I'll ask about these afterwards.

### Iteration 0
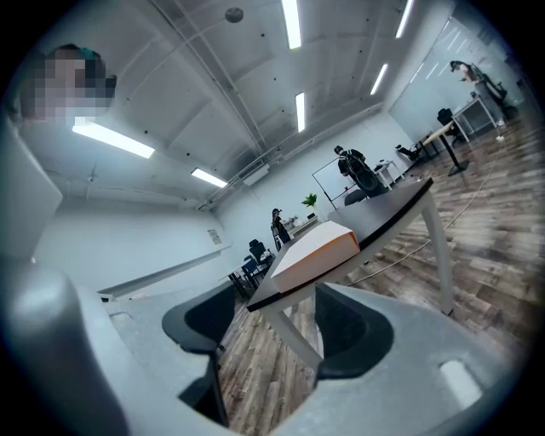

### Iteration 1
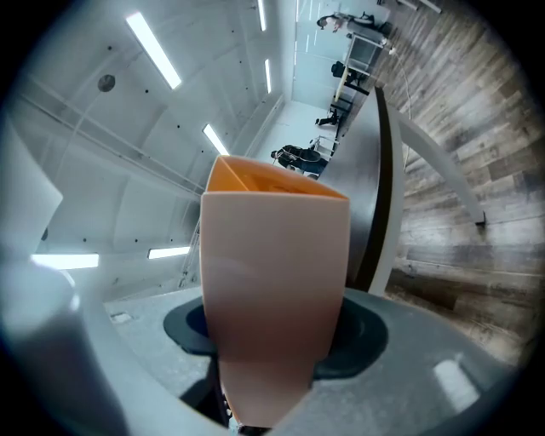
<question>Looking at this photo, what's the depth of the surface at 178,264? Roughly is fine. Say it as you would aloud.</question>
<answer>three hundred thirty-six centimetres</answer>
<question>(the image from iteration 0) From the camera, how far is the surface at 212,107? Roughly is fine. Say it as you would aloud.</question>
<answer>one hundred ninety-seven centimetres</answer>
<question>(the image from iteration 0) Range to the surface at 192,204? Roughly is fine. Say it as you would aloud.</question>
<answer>three hundred eighty-eight centimetres</answer>
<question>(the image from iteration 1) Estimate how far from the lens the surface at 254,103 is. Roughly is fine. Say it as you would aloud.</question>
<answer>four hundred thirty-five centimetres</answer>
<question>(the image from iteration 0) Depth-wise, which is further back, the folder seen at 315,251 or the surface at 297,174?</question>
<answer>the surface at 297,174</answer>
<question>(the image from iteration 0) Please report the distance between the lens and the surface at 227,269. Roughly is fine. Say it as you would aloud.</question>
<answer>three hundred ninety-three centimetres</answer>
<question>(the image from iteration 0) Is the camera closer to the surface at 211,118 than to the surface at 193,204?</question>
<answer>yes</answer>
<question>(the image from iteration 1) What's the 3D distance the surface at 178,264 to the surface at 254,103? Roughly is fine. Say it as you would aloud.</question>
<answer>six hundred seventy-three centimetres</answer>
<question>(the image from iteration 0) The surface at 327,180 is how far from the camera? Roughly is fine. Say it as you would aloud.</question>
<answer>three hundred thirty-one centimetres</answer>
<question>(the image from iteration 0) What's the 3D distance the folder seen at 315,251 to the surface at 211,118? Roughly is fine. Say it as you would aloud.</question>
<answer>three hundred twenty centimetres</answer>
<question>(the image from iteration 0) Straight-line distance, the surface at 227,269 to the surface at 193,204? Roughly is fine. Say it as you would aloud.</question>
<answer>two hundred forty-three centimetres</answer>
